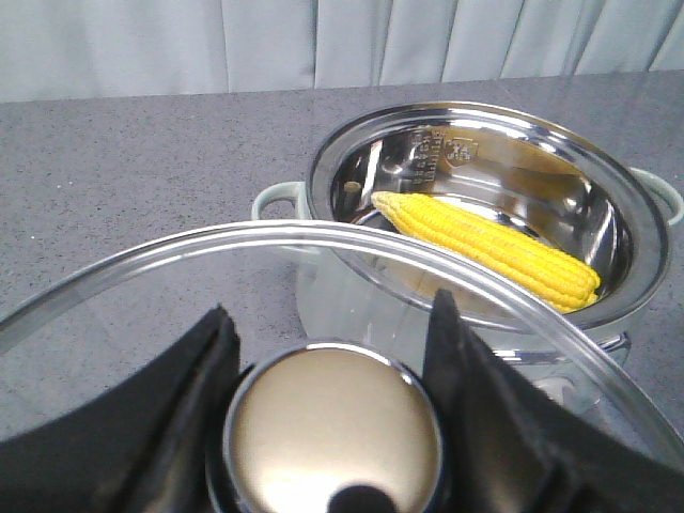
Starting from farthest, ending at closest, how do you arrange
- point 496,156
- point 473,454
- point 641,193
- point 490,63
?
1. point 490,63
2. point 496,156
3. point 641,193
4. point 473,454

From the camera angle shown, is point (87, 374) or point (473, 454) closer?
point (473, 454)

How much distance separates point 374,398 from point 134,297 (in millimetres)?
371

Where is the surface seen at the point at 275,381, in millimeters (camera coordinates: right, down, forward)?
(-13, 28, 101)

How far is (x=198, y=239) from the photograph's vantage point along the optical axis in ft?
0.617

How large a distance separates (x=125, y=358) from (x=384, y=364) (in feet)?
1.093

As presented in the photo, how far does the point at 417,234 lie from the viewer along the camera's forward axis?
1.328 ft

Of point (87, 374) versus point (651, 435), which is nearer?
point (651, 435)

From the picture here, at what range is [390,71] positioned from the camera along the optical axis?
0.737m

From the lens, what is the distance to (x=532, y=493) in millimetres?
72

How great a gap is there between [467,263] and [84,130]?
56.4 centimetres

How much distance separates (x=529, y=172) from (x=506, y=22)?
15.25 inches

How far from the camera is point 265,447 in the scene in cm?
9.1

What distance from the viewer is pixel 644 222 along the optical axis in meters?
0.342

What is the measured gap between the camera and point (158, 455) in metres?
0.075

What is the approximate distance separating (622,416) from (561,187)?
11.28 inches

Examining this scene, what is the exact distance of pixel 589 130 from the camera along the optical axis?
2.269ft

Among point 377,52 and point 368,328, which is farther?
point 377,52

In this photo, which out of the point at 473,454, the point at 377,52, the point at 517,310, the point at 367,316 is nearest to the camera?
the point at 473,454

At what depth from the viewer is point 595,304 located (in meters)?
0.285

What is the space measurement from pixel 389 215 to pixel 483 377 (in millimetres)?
330

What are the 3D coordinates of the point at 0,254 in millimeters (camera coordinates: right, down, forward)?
(-300, 19, 463)

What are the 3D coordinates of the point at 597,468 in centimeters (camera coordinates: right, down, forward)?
(3.2, 3.0, 6.7)
